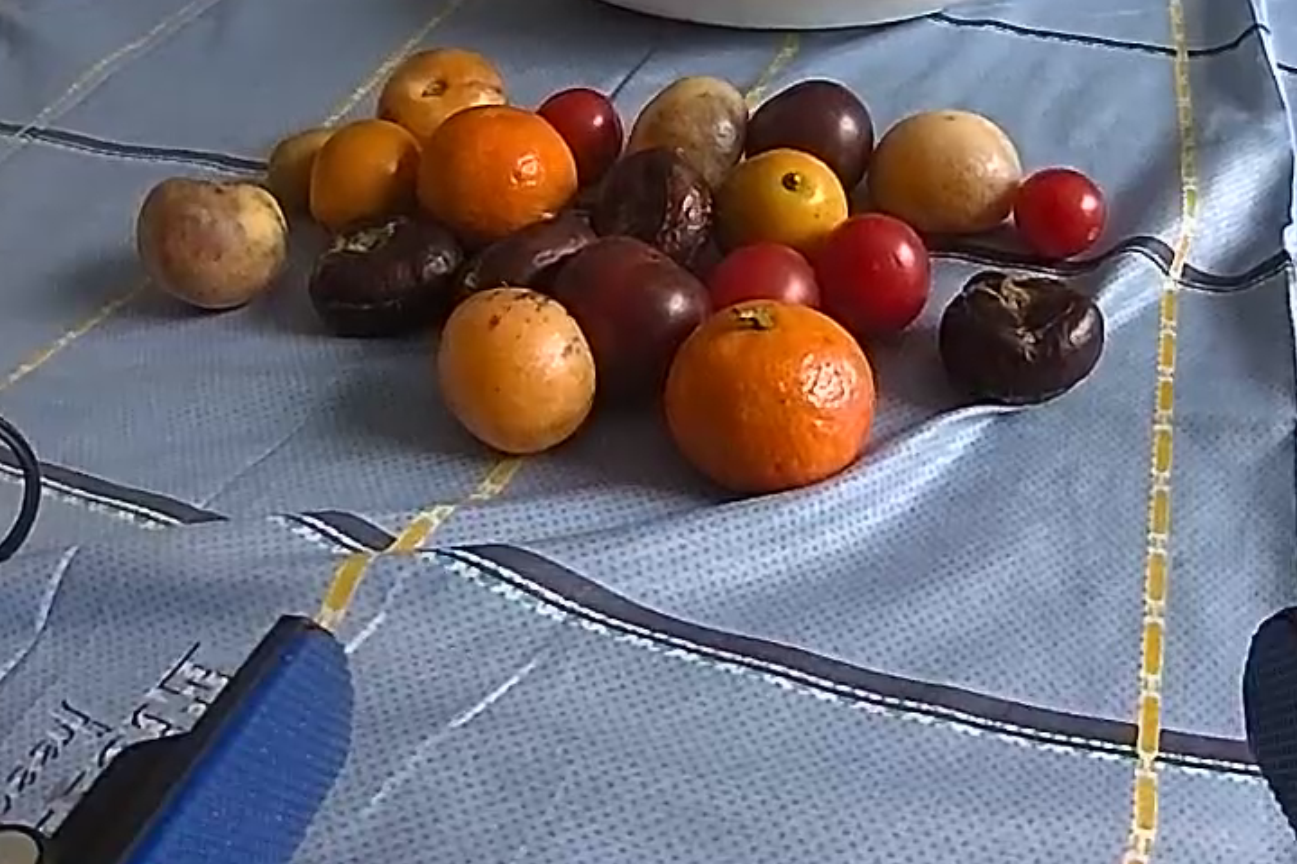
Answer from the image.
> Which appears later when sweeping across the photo from right to left, the brownish round fruit at (511, 354) or the big orange at (772, 394)?
[A] the big orange
[B] the brownish round fruit
[B]
> Suppose the big orange at (772, 394) got nudged directly toward the brownish round fruit at (511, 354). Would it move to the right or left in the image?
[A] left
[B] right
[A]
